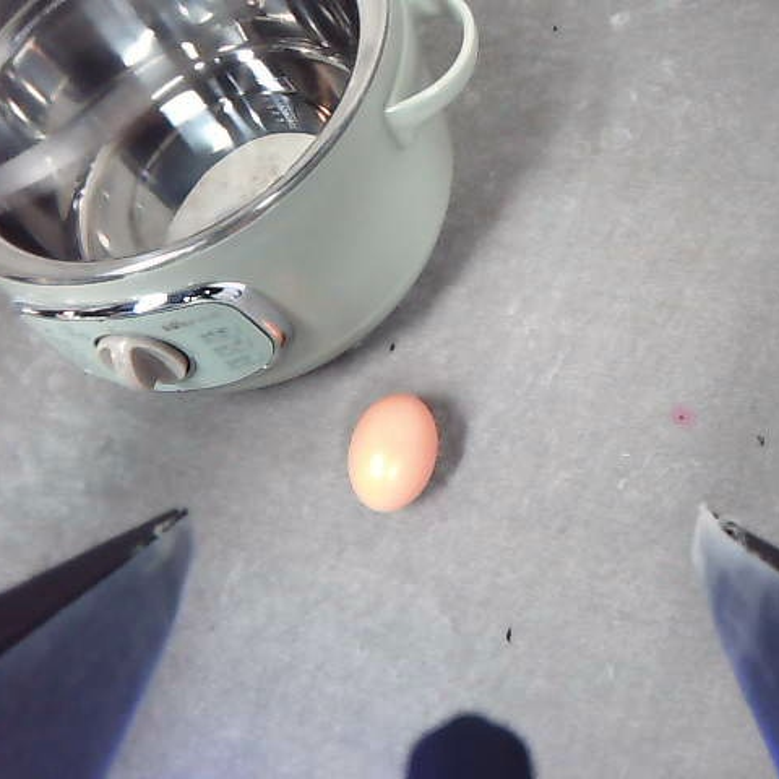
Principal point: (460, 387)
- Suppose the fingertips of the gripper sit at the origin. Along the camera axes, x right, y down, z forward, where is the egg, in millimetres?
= [-32, 6, 209]
